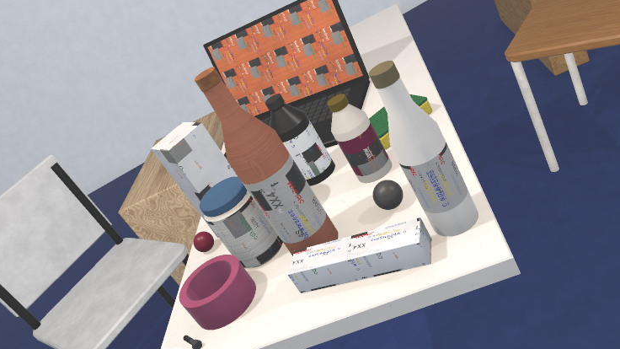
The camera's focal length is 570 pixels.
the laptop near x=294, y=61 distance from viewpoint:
1.25 metres
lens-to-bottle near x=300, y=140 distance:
0.94 metres
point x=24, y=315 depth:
1.76 metres
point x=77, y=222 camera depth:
1.90 metres
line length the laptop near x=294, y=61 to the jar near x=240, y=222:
0.54 metres
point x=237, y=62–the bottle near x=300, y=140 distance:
0.44 metres
